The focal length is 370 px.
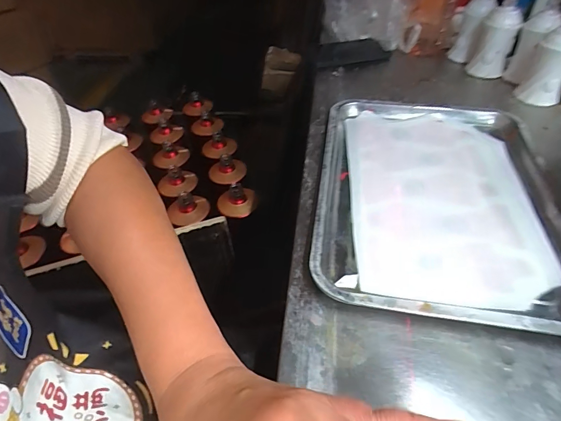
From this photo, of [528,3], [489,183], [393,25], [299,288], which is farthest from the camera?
[528,3]

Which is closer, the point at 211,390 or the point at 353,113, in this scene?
the point at 211,390

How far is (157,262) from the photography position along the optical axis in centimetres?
25.2

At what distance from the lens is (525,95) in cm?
58.6

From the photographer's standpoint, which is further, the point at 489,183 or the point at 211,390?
the point at 489,183

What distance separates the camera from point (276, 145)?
1.428m

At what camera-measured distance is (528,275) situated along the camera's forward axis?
13.73 inches

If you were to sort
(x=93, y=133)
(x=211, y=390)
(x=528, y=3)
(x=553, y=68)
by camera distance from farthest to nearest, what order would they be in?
(x=528, y=3) → (x=553, y=68) → (x=93, y=133) → (x=211, y=390)

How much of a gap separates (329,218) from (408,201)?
106 millimetres

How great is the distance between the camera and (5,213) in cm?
24.0

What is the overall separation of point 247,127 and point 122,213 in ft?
4.303

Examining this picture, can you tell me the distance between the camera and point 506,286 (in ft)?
1.118

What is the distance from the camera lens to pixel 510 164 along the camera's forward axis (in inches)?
18.21

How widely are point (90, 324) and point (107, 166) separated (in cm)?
12.4

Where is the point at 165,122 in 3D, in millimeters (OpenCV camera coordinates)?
(-288, -221, 911)

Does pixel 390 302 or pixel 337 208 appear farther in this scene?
pixel 337 208

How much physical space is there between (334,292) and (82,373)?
0.650 ft

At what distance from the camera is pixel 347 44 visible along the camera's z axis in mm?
729

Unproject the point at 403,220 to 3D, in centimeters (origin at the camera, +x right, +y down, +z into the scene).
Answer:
(13.6, 1.1, 40.9)

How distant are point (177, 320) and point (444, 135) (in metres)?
0.441

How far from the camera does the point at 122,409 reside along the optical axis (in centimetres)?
23.0

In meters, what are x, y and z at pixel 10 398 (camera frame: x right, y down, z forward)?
(-0.135, 0.094, 0.179)

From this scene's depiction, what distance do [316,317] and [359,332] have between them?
38 mm
